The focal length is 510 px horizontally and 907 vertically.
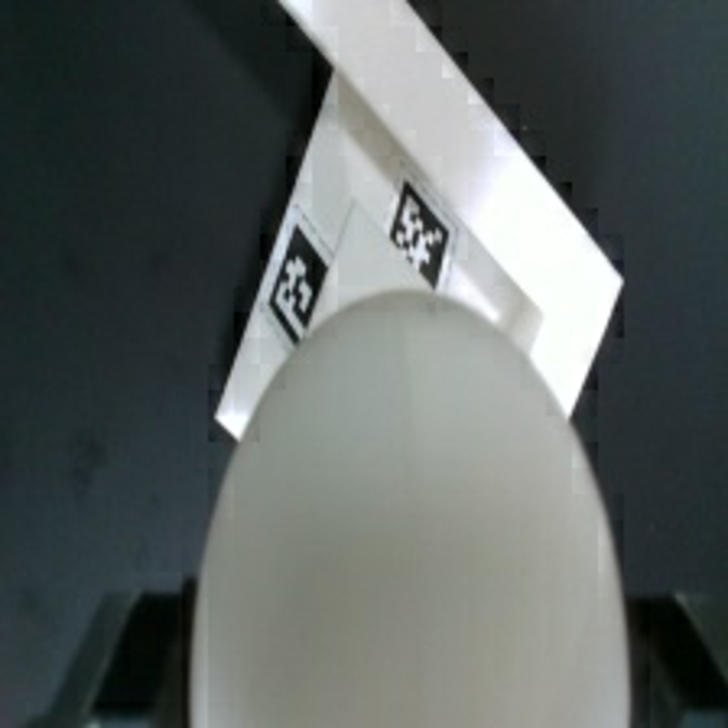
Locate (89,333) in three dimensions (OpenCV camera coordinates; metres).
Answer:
(-0.107, -0.005, 0.197)

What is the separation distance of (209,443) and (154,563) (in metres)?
0.04

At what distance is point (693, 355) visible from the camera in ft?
0.71

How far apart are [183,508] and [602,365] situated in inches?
6.92

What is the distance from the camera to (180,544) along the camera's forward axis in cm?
21.1

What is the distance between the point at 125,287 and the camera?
0.641 feet

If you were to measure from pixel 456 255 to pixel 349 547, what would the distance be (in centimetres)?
13.4

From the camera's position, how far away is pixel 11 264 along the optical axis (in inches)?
7.52

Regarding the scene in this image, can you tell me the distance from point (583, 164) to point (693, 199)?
48 mm

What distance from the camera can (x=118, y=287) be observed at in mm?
195

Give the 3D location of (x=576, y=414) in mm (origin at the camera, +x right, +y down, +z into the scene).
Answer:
(87, 13, 216)

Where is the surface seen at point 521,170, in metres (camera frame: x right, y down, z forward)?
(0.051, -0.035, 0.171)

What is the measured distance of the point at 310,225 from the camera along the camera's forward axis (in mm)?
183

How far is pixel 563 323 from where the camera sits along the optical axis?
18.1 centimetres

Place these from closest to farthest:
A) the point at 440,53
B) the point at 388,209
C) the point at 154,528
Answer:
1. the point at 440,53
2. the point at 388,209
3. the point at 154,528

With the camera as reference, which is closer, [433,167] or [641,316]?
[433,167]

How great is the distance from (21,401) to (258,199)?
0.10m

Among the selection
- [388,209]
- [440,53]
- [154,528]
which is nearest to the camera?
[440,53]

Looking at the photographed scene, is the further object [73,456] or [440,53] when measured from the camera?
[73,456]

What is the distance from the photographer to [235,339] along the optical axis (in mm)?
201

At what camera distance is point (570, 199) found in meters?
0.20

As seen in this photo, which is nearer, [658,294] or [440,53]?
[440,53]

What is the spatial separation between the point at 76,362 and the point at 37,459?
28 mm
